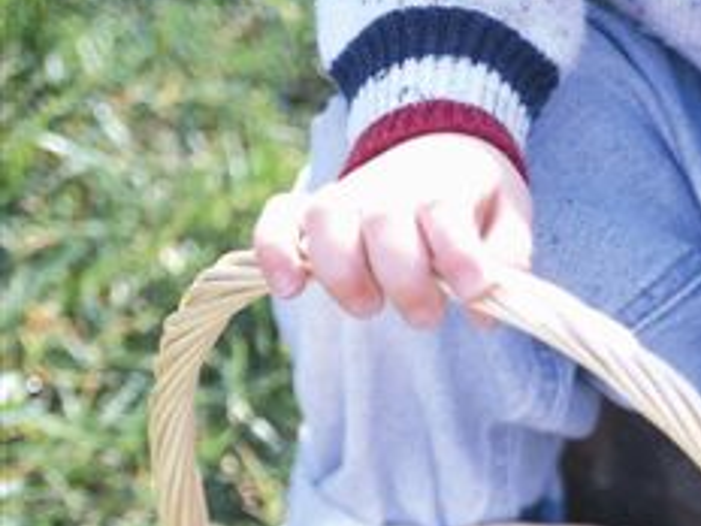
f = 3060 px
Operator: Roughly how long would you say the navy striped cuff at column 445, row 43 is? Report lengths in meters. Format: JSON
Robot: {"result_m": 0.063}
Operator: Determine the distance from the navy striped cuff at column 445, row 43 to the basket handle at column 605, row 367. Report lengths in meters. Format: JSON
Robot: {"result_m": 0.143}
